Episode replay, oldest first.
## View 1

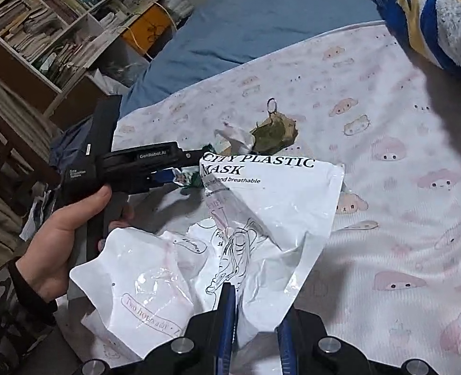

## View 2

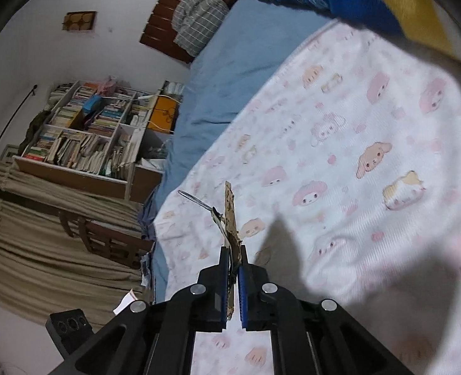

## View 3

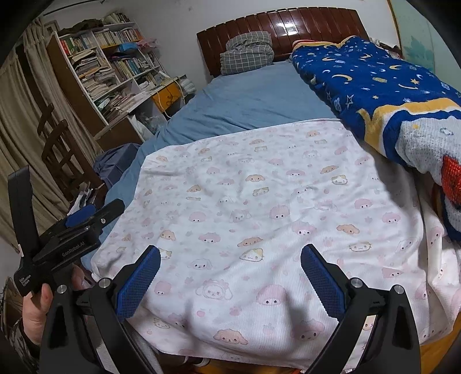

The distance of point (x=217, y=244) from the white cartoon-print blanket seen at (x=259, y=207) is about 4 inches.
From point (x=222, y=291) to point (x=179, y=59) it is 93 inches.
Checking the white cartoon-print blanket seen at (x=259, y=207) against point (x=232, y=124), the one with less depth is the white cartoon-print blanket seen at (x=259, y=207).
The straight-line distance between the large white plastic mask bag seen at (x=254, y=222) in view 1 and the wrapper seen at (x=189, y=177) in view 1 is 9 inches.
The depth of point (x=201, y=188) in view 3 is 16 inches.
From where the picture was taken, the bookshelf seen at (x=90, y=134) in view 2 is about 50 inches away.
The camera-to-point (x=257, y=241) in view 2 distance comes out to 7 inches.
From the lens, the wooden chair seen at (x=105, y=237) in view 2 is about 38 inches away.
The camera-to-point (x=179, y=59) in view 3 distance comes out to 63 inches.
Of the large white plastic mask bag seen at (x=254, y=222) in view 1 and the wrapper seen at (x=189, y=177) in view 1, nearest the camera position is the large white plastic mask bag.
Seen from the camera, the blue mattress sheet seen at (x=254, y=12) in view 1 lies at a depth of 29 inches.
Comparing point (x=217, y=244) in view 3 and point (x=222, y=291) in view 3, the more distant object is point (x=217, y=244) in view 3.
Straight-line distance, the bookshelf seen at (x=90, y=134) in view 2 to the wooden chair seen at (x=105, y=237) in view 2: 36 inches.
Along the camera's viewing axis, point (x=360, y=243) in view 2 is 4 inches out.
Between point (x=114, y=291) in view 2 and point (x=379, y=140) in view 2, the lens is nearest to point (x=379, y=140) in view 2.
